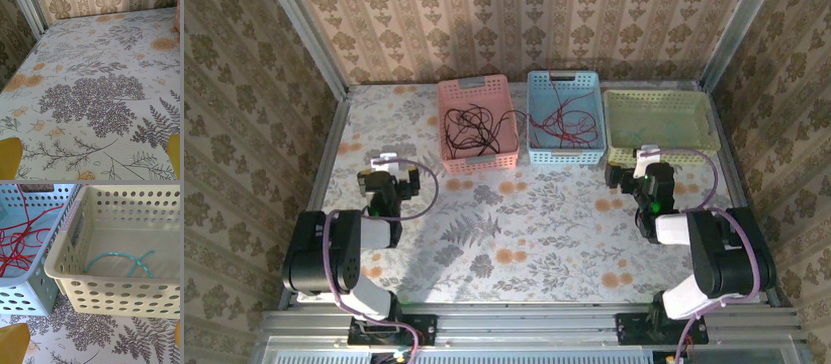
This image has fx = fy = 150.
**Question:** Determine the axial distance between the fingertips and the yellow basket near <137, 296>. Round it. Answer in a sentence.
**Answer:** The gripper's remaining advance to be level with the yellow basket near <137, 296> is 2 inches.

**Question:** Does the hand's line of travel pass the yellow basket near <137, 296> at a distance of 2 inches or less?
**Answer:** Yes

